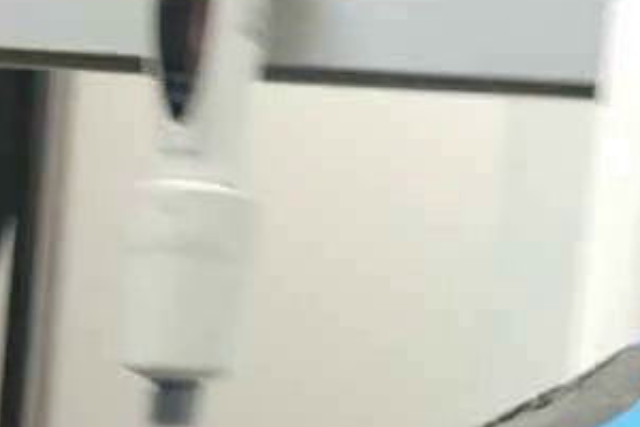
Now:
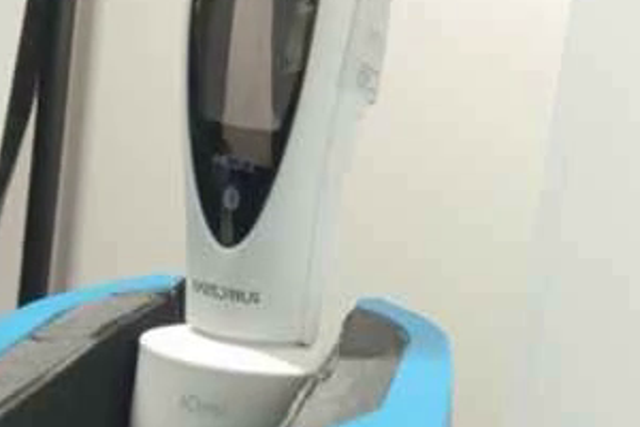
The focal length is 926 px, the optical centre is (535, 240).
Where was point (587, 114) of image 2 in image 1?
[525, 245]
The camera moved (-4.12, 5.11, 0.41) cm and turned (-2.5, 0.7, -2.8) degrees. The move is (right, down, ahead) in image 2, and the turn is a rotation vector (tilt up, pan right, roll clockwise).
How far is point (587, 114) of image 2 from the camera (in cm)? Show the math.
In image 1: (525, 245)
Lens distortion: small
With the camera's turn undone = (525, 245) rotated by (2.5, -0.7, 2.8) degrees = (514, 204)
Parallax in y = 204 - 114 = 90 px
Pixels from centre = 204 - 240 = -36 px
Depth = (focal length * move down - pixels from centre * move ahead) / parallax = (926 * 5.11 - (-36) * 0.41) / 90 = (4731.86 - (-14.76)) / 90 = 4746.62 / 90 = 52.7 cm
